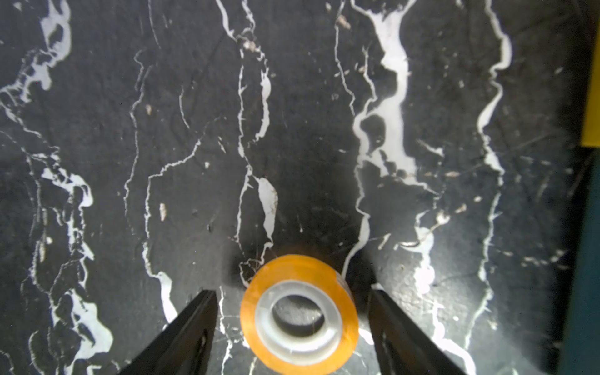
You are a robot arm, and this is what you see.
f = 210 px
> Figure out whether the orange tape roll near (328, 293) lies left or right of the hand. Format: JSON
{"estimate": "right"}
> As viewed from the wrist camera, by how much is the orange tape roll above or below the gripper's line? I need it in mm. No need to be exact. Format: JSON Use signs: + is down.
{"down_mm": -20}
